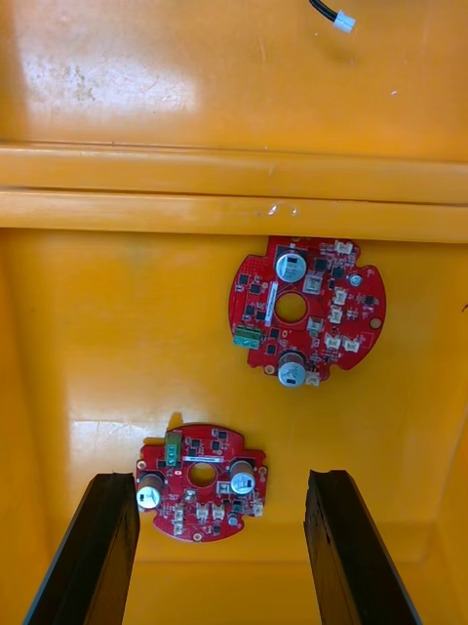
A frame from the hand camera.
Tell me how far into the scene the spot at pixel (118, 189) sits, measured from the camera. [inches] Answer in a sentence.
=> From where the picture was taken, the spot at pixel (118, 189) is about 5.9in away.
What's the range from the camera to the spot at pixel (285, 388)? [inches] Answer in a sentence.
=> From where the picture was taken, the spot at pixel (285, 388) is about 10.0in away.
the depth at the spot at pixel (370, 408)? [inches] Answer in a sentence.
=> The distance from the camera to the spot at pixel (370, 408) is 10.2in.
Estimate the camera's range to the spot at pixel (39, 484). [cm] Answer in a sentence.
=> The camera sees the spot at pixel (39, 484) at a depth of 27.3cm.
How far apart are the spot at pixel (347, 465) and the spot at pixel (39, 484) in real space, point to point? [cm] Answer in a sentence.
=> Measured in 3D, the distance from the spot at pixel (347, 465) to the spot at pixel (39, 484) is 22.3cm.
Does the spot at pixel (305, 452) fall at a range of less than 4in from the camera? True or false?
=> False.
